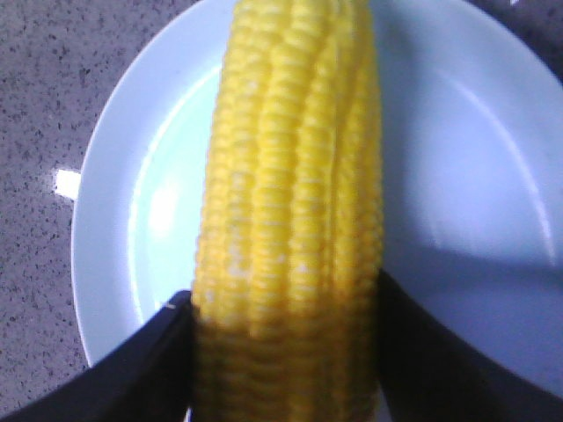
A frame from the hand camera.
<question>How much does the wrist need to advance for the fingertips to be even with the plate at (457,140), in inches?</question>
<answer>About 0.9 in.</answer>
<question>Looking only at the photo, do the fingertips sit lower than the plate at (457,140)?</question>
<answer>Yes.</answer>
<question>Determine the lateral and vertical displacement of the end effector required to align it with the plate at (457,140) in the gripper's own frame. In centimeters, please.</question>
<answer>It's 4.7 cm to the right and 4.4 cm up in the gripper's frame.</answer>
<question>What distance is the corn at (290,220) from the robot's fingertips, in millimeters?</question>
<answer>approx 36 mm</answer>
